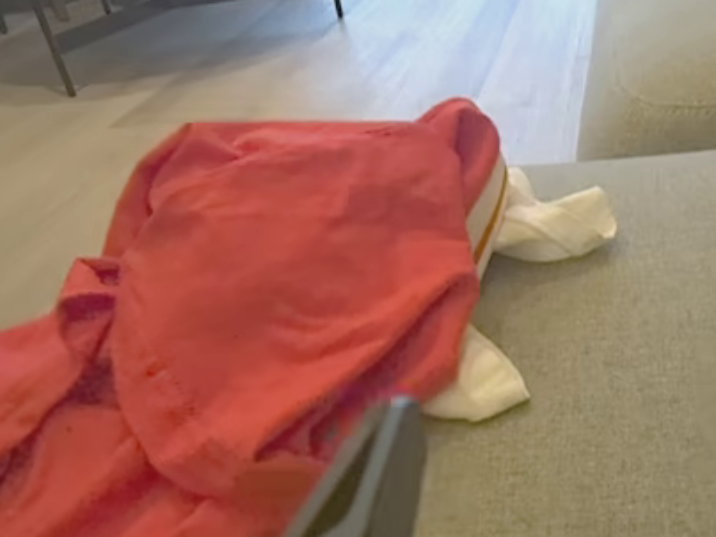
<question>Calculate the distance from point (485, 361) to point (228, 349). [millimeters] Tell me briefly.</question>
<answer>Best guess: 81 millimetres.</answer>
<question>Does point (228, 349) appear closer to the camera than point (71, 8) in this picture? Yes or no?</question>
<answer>Yes</answer>
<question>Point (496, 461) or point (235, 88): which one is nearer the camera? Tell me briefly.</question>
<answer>Point (496, 461) is nearer the lens.</answer>
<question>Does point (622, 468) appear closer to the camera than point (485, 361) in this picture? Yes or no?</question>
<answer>Yes</answer>
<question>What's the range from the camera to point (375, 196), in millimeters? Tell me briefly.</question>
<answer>Point (375, 196) sits about 318 millimetres away.</answer>
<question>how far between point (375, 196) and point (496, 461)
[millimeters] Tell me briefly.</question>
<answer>Close to 105 millimetres.</answer>
